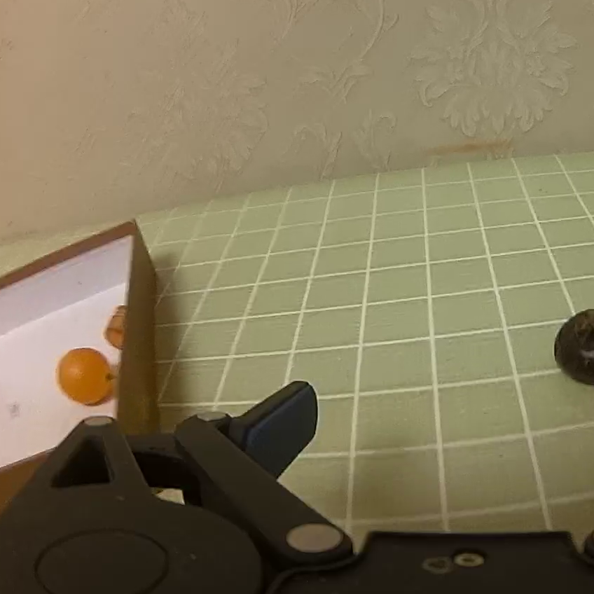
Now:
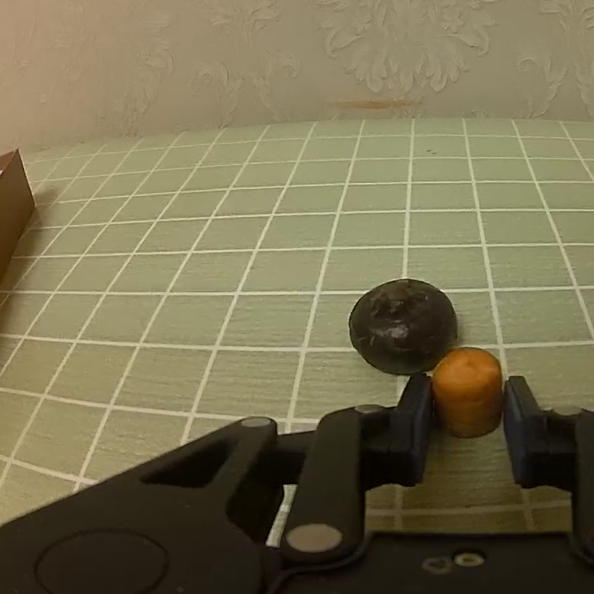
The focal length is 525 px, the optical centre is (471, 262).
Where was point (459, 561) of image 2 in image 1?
on the gripper
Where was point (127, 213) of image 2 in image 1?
[273, 273]
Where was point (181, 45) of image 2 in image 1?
[276, 103]
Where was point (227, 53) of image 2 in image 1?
[324, 109]
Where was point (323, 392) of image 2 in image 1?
[547, 408]
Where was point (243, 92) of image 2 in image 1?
[342, 145]
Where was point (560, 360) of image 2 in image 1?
out of view
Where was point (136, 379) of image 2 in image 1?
[368, 425]
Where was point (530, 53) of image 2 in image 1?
out of view
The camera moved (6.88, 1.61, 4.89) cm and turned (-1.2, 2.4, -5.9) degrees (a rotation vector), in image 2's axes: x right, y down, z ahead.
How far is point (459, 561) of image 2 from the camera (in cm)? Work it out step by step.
Same point in image 1: it moves with the camera, so can't triangulate
Estimated depth ≈ 5.8 cm
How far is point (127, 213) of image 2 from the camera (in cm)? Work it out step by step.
Same point in image 1: (273, 273)
Lens distortion: too large to triangulate
Estimated depth ≈ 27.1 cm
